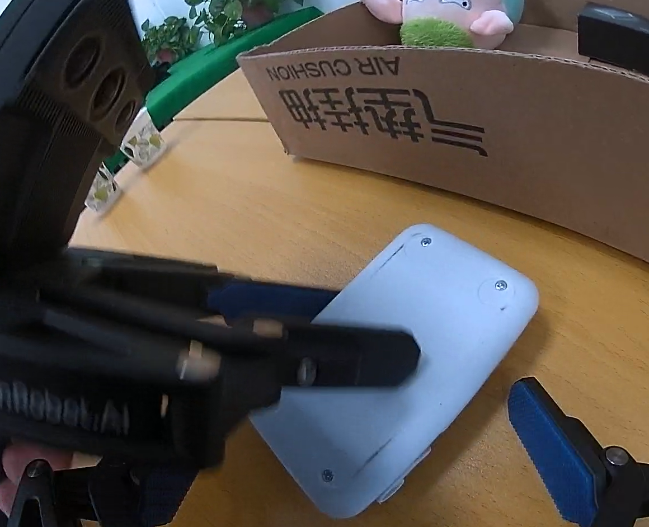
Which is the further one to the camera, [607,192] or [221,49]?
[221,49]

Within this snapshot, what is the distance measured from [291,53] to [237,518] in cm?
21.7

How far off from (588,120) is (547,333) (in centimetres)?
8.0

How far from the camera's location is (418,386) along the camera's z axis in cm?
9.8

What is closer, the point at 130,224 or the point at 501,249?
the point at 501,249

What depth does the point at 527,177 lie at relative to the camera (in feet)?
0.40

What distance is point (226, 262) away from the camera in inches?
8.41

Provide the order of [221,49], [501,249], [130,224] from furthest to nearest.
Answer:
[221,49]
[130,224]
[501,249]

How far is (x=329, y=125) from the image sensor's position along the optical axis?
0.19 m

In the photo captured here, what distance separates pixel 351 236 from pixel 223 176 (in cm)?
16.6

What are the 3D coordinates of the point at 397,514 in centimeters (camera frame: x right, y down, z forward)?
(2.3, 8.6, 9.4)

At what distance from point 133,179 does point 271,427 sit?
0.45 metres

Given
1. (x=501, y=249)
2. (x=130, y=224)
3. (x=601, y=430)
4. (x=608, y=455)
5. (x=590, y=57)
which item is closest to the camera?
(x=608, y=455)

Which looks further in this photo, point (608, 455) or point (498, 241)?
point (498, 241)

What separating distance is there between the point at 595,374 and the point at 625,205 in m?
0.07

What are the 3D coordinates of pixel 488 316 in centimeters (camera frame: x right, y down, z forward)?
(5.2, 1.7, 10.1)

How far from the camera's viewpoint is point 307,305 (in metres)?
0.14

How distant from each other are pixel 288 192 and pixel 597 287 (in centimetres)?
19.1

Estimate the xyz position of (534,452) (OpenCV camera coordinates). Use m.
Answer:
(0.058, 0.054, 0.074)

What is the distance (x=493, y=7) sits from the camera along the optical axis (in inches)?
7.69

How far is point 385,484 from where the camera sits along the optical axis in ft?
0.28

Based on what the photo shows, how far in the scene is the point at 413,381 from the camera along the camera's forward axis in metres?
0.10

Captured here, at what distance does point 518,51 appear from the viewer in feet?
0.79
